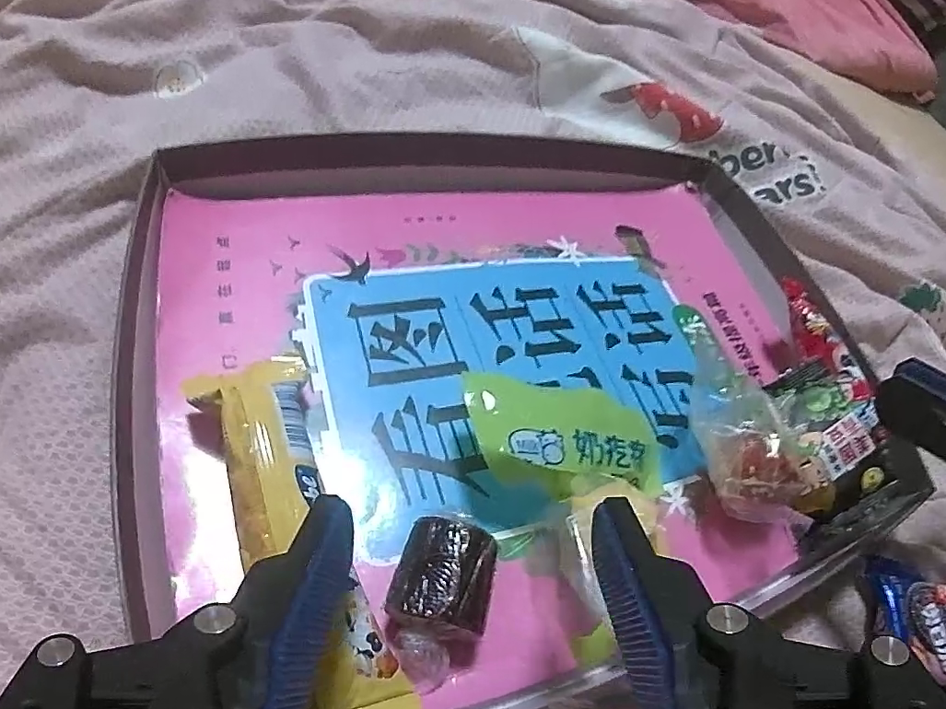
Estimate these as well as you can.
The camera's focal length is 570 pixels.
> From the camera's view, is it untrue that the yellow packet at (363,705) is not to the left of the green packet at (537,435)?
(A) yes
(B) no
(A)
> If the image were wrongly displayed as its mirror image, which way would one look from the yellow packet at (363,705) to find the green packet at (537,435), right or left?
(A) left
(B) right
(A)
